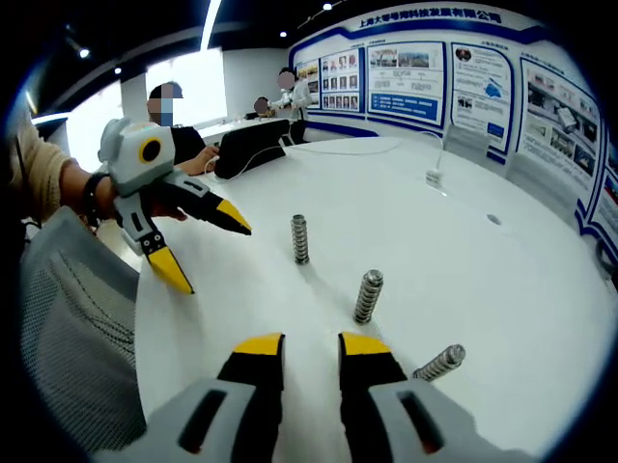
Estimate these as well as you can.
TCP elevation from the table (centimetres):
3.5
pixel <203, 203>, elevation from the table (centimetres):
7.4
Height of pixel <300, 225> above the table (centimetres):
5.1
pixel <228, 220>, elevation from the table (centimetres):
5.3
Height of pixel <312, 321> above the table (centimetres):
0.0
